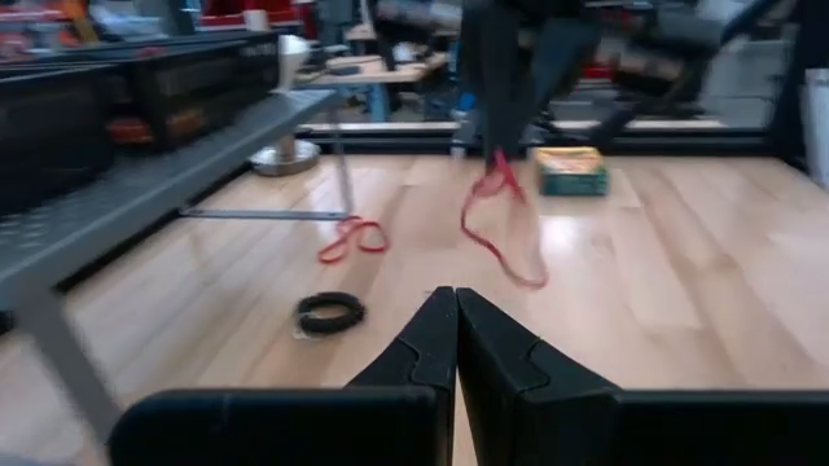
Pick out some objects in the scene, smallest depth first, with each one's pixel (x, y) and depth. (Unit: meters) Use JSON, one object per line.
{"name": "gray metal shelf", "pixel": [40, 247], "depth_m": 0.155}
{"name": "black plastic bin", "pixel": [55, 140], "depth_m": 0.194}
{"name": "black ring", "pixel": [355, 313], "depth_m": 0.311}
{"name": "green yellow box", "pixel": [579, 171], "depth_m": 0.471}
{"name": "white paper towel holder", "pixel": [289, 157], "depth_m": 0.613}

